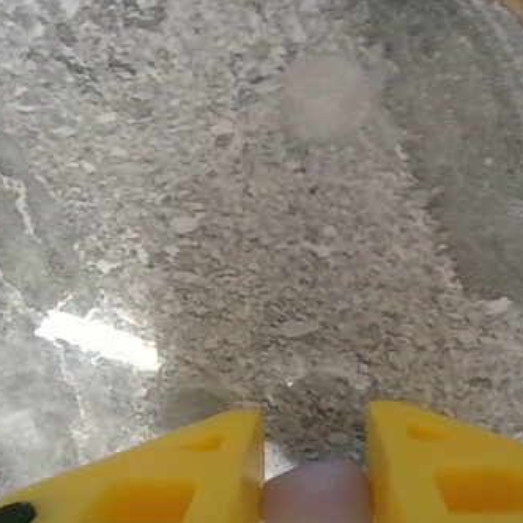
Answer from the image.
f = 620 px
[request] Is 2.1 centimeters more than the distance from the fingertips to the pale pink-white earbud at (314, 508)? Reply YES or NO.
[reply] YES
